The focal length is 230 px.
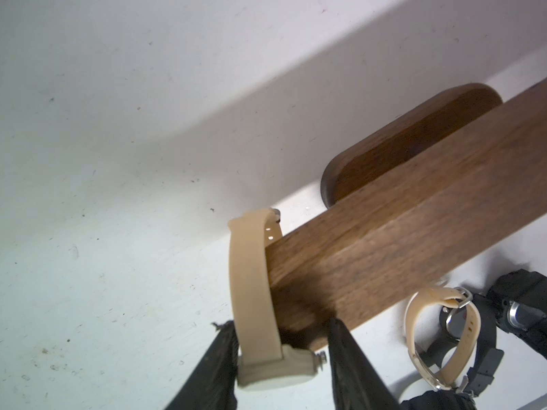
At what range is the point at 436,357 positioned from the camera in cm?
20.7

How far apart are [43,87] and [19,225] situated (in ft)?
0.273

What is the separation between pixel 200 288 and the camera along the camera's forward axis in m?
0.175

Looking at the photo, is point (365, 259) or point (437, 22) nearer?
point (365, 259)

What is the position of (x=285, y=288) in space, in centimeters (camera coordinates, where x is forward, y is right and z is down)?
(8.4, 0.4, 2.8)

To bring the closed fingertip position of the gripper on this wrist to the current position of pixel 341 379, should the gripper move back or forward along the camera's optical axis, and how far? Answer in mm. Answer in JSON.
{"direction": "back", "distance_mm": 19}

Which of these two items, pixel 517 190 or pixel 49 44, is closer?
pixel 517 190

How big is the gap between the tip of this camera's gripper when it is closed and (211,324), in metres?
0.109

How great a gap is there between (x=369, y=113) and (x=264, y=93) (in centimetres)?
7.1

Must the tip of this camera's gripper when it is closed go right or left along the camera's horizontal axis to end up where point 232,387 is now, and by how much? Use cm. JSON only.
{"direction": "left", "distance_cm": 2.0}

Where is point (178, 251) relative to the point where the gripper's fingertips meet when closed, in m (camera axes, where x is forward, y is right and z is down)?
(0.071, -0.072, -0.019)

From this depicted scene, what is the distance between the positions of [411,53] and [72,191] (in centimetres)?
23.2

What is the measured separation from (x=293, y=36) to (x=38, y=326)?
0.836 feet

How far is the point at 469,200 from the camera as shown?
0.275ft

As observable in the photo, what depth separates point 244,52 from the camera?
13.8 centimetres

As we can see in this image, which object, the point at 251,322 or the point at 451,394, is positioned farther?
the point at 451,394

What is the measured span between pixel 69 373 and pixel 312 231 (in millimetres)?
225

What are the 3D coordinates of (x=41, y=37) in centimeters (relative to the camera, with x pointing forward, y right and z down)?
(13.2, -12.7, -8.6)

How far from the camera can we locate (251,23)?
0.135 metres

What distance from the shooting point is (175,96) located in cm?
14.2

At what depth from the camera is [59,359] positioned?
0.182 m

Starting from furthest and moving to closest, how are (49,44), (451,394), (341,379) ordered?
(451,394)
(49,44)
(341,379)

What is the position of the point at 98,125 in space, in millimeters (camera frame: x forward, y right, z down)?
(144, -105, -45)

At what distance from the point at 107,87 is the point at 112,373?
197 millimetres

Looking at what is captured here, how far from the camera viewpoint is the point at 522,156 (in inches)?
3.19

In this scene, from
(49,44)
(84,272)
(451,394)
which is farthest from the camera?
(451,394)

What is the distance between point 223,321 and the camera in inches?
7.21
